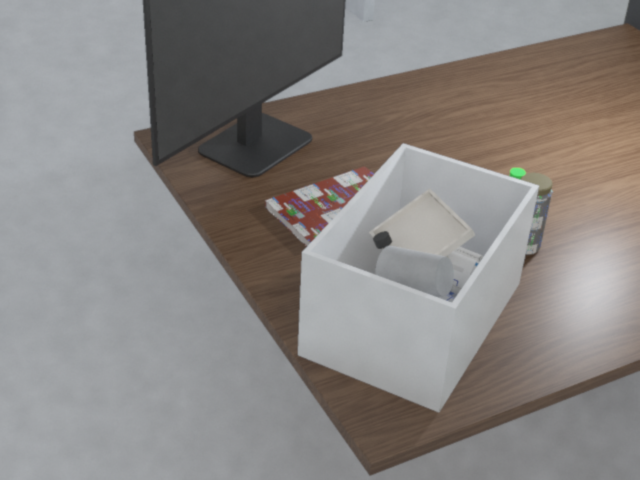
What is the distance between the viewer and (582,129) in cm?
242.5

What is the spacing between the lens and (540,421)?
274.0cm

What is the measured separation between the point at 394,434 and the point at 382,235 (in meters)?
0.336

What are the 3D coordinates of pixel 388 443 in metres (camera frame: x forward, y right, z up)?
(1.634, 0.106, -0.316)

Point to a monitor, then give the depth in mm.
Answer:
(233, 74), 2130 mm

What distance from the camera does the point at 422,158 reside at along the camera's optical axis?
1908 millimetres

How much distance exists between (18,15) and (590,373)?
3449 millimetres

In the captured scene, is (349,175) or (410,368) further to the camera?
(349,175)

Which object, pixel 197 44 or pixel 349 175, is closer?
pixel 197 44

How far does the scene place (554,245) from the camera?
2.063 m

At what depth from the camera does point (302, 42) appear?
228.9 centimetres

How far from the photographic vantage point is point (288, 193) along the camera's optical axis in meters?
2.136

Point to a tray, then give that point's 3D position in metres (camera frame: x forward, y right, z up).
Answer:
(426,226), at (1.783, 0.180, 0.023)

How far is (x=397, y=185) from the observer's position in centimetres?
194.1

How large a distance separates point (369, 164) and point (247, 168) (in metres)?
0.264

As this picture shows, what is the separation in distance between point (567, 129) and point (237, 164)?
2.540 ft

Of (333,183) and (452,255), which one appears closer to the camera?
(452,255)

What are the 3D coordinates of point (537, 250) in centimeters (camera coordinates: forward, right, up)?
(203.3, 42.0, -2.0)

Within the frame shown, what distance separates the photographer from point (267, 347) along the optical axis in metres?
2.920
